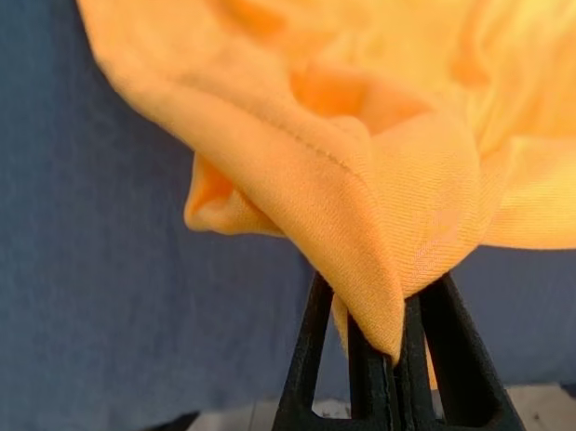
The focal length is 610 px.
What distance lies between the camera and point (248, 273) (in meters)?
0.244

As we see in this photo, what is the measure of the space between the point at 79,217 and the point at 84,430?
4.36 inches

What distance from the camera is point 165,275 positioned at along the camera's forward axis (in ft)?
0.752

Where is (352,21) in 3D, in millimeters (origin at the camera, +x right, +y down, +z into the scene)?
(27, -79, 254)

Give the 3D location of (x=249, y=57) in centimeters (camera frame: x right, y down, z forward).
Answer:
(-1.3, -5.7, 22.4)

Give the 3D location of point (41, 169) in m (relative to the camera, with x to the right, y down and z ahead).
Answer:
(-0.081, -0.015, 0.205)

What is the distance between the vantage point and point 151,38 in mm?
210

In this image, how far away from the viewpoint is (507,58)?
29.7 centimetres

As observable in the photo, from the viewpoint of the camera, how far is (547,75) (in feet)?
1.017

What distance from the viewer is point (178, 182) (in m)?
0.225

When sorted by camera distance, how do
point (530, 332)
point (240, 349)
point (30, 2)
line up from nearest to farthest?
point (30, 2) → point (240, 349) → point (530, 332)

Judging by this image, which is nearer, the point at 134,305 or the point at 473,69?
the point at 134,305

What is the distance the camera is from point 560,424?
1.074m

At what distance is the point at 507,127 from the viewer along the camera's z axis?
0.298 metres

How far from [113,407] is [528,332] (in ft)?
0.726

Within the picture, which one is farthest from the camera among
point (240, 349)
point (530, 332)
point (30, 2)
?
point (530, 332)

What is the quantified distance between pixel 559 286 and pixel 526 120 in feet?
0.316

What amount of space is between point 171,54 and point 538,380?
309 millimetres

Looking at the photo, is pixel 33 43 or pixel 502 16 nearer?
pixel 33 43

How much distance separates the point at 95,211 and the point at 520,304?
22.4cm

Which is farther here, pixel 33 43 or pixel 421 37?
pixel 421 37

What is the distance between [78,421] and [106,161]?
0.117 m

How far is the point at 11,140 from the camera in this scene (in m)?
0.201
